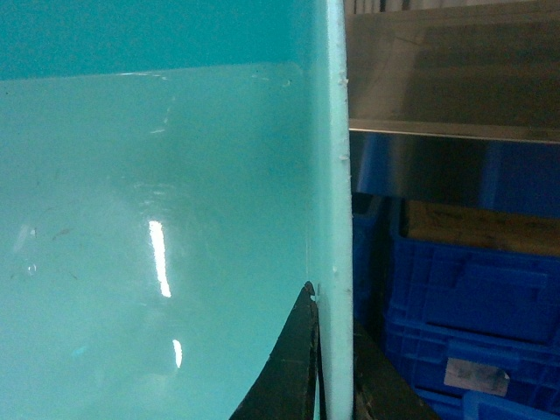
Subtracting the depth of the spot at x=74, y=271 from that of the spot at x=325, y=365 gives -0.09 m.
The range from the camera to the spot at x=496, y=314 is 0.56 m.
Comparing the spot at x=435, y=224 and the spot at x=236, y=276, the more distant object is the spot at x=435, y=224.
